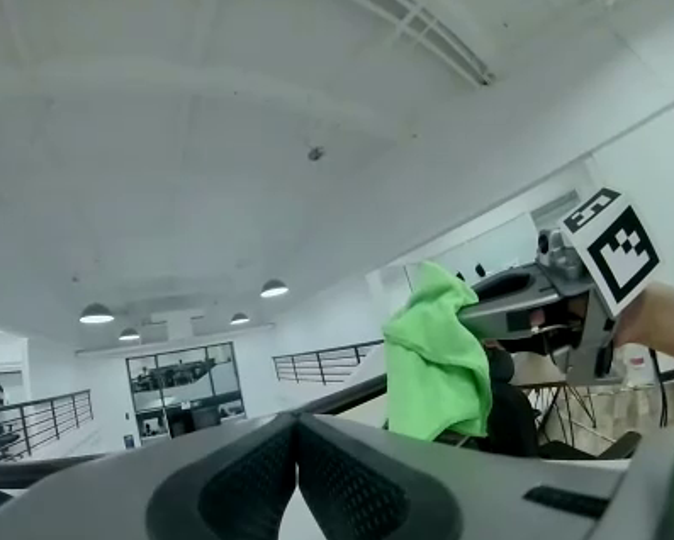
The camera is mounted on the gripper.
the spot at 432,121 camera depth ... 3.2 meters
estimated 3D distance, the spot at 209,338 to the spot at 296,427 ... 6.7 meters
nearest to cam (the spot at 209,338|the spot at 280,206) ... the spot at 280,206
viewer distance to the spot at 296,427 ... 0.1 meters
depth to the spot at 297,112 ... 2.6 meters
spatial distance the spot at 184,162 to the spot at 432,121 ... 3.2 meters
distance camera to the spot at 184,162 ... 2.5 meters
